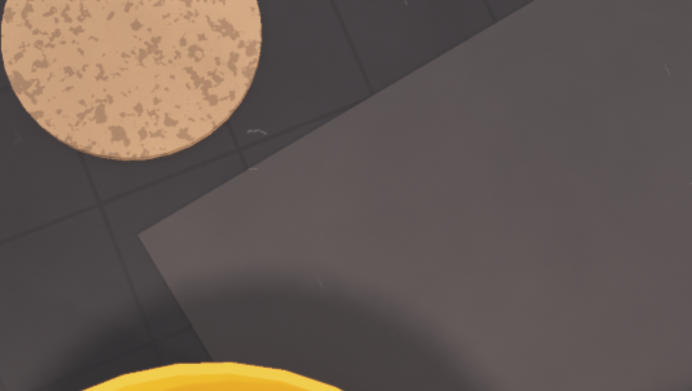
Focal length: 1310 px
the spot at pixel (613, 13) distance from lens:
19.2 in.
range to the spot at pixel (202, 99):
18.5 in.
the coaster at (131, 35) depth value:
18.6 in.
the spot at pixel (651, 145) range from camera:
18.8 in.
the spot at pixel (651, 145) ↔ the coaster at (131, 35) distance:
7.6 in.
the spot at pixel (376, 356) distance from lens:
18.0 in.
depth reading for the spot at pixel (171, 150):
18.3 in.
